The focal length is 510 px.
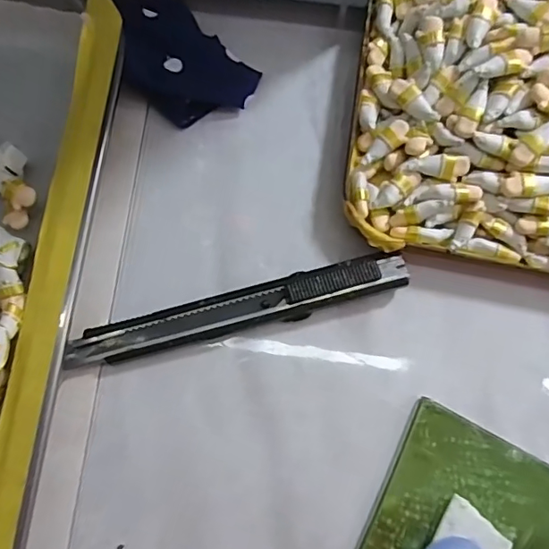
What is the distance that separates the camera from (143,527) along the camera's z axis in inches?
6.94

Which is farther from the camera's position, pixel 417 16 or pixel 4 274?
pixel 417 16

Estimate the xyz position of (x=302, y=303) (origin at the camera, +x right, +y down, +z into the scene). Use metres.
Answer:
(0.010, 0.011, 0.194)

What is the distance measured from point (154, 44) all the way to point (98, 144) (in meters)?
0.05

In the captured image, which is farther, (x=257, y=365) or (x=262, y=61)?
(x=262, y=61)

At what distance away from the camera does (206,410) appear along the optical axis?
18.9cm

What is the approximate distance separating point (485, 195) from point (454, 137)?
0.03m

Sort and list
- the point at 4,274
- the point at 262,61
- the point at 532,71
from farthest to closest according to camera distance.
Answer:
the point at 262,61
the point at 532,71
the point at 4,274

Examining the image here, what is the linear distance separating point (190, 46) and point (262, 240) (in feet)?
0.29

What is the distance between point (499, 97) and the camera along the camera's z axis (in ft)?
0.66

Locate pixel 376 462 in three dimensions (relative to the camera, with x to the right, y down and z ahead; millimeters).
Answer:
(37, 70, 188)

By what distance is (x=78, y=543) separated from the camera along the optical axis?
0.17m

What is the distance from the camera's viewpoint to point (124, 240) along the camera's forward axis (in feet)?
0.66

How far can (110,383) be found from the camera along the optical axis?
0.19 metres

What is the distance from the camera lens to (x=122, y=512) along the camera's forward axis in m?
0.18

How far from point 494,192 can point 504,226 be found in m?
0.01

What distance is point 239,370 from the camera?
19.2 centimetres

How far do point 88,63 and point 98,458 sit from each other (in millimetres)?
150

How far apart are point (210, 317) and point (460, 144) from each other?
0.374 feet

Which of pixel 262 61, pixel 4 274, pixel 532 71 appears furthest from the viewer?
pixel 262 61

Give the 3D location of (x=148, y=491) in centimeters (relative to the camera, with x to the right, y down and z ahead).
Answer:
(-4.6, 8.0, 18.0)

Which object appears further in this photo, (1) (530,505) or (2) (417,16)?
(2) (417,16)

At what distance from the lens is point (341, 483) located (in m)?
0.19
